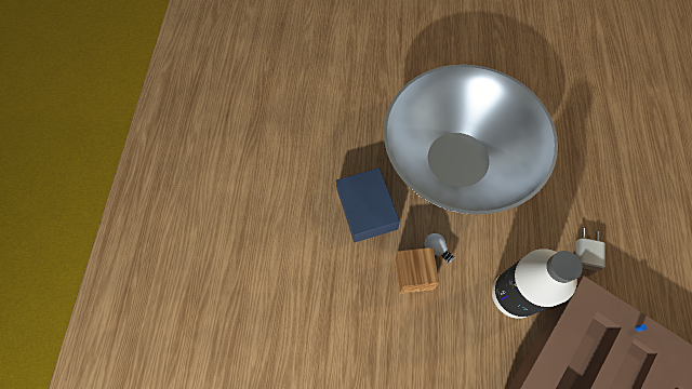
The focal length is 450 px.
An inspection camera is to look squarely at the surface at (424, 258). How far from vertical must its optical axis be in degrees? 0
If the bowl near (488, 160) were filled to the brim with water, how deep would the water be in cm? 7
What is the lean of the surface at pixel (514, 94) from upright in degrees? 31
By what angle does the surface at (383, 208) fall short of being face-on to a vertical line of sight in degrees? 0
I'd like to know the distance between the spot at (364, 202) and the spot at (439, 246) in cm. 12
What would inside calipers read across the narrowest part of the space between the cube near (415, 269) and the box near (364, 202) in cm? 4
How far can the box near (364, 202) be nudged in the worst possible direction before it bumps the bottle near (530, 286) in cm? 14
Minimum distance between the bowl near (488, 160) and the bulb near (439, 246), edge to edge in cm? 4
